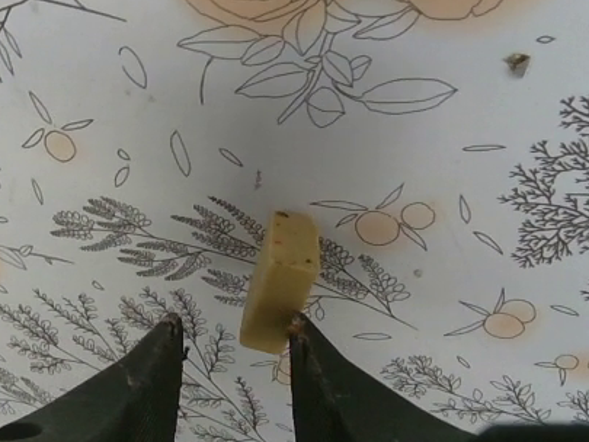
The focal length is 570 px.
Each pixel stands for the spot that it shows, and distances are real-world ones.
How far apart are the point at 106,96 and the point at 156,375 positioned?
7.9 cm

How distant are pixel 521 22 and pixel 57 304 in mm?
158

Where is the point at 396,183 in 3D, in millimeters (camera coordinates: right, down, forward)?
(25, -9, 147)

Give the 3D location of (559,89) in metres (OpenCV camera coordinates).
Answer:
(0.057, -0.028, 0.130)

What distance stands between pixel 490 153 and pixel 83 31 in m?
0.10

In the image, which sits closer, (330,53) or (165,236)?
(330,53)

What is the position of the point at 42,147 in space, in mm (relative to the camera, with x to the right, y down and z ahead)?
(-70, -21, 155)

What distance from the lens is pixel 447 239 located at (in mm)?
154

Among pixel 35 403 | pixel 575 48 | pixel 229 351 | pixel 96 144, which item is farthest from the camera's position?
pixel 35 403

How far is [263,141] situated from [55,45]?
0.187 feet

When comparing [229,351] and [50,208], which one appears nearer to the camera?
[50,208]

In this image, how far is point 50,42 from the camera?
0.14 meters

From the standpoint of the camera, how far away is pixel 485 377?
17.7 centimetres

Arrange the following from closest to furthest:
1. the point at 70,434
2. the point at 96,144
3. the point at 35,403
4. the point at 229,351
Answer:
the point at 70,434 < the point at 96,144 < the point at 229,351 < the point at 35,403

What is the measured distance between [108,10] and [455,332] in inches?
5.01

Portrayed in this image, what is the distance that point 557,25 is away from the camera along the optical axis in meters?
0.12

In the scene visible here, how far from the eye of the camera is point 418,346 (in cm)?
17.5

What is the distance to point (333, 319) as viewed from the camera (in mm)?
173

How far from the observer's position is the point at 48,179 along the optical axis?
0.525 feet

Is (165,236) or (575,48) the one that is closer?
(575,48)

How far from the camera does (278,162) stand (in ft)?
0.48

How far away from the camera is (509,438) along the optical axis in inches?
1.37

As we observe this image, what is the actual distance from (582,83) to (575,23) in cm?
1.3
